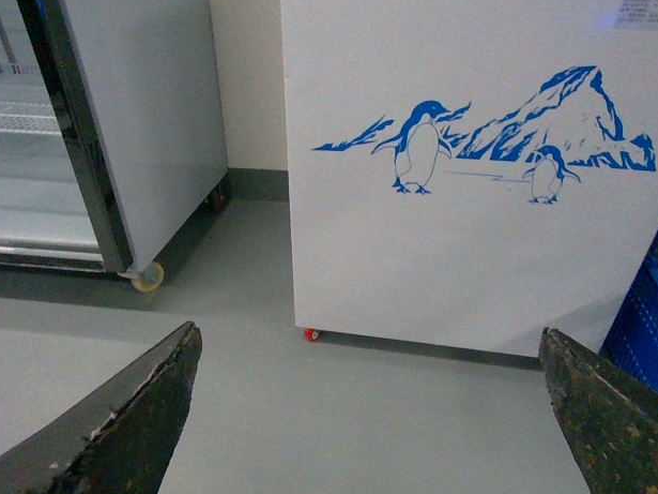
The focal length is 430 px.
[request] What is the depth value of point [633, 178]? Answer in cm.
[reply] 50.6 centimetres
[request] So how far away from us is point [467, 183] in this picture? Answer in cm.
[reply] 54.1 centimetres
[request] From the camera's point of view, which is nearer: point [528, 209] or point [613, 21]?
[reply] point [613, 21]
[request] In this photo, does point [109, 423] lie less than 3 centimetres from the point the shot was taken from? True or false?
[reply] false
[request] Point [530, 119] or point [601, 311]: which one is farther away from the camera?
[reply] point [601, 311]
[request] Distance, point [109, 423] to point [633, 178]? Answer in cm.
[reply] 60.5 centimetres
